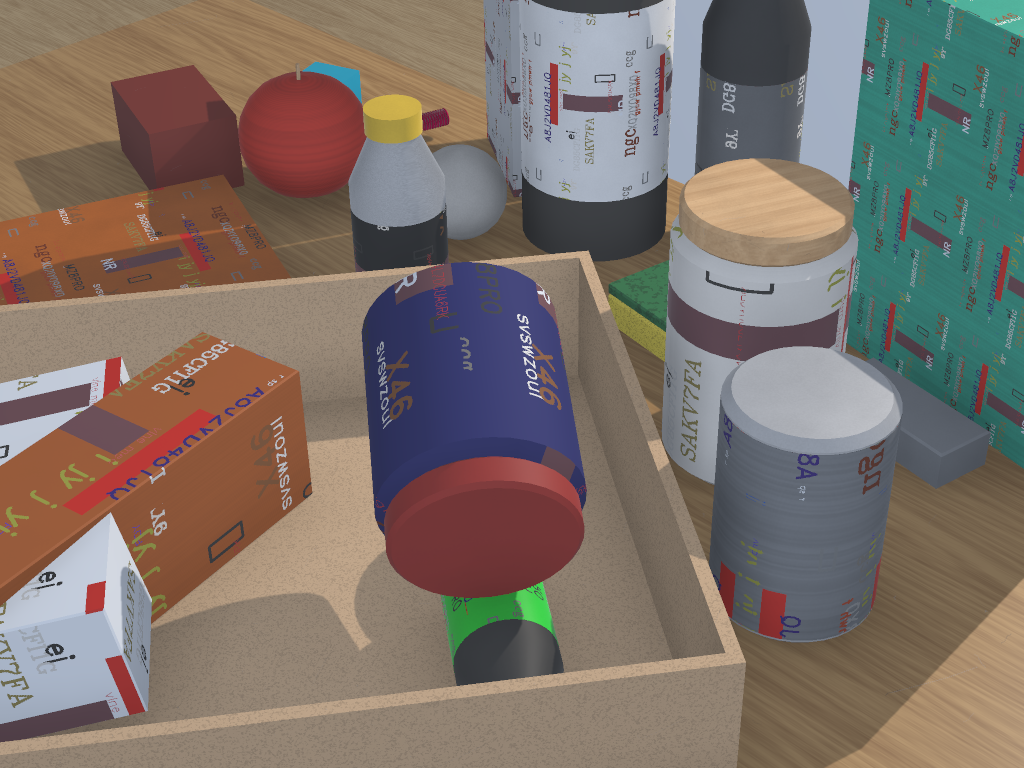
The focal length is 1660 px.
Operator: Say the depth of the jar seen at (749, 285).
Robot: ~72.9 cm
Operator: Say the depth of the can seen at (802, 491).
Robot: ~66.4 cm
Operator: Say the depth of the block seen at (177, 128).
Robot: ~102.5 cm
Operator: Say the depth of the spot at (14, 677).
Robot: ~64.5 cm
